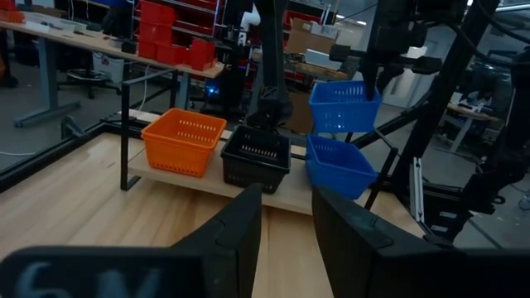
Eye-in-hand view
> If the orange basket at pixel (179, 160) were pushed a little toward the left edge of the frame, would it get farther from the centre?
yes
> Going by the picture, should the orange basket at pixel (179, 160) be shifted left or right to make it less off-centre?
right
